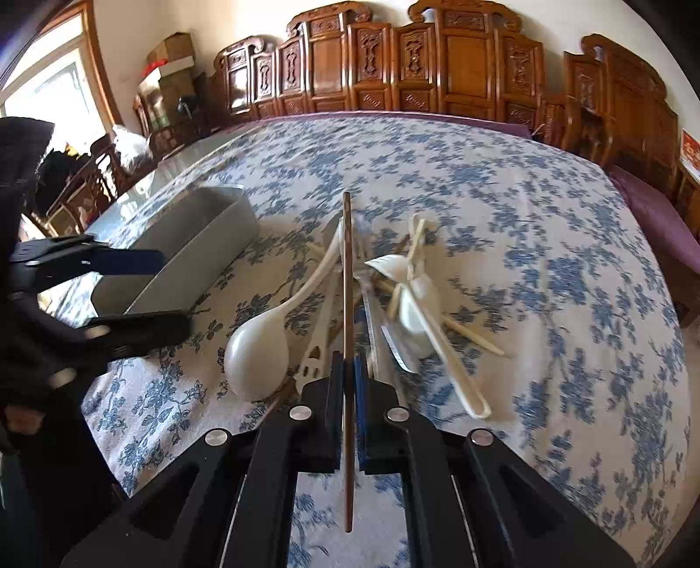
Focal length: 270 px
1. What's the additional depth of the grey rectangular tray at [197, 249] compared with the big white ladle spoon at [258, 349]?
About 2 inches.
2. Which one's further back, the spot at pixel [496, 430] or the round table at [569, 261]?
The round table at [569, 261].
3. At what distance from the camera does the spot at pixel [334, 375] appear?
About 4 inches.
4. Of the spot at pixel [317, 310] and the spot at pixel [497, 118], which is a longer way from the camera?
The spot at pixel [497, 118].
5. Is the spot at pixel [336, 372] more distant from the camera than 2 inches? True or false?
True.
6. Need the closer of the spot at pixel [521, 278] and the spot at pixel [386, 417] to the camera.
The spot at pixel [386, 417].
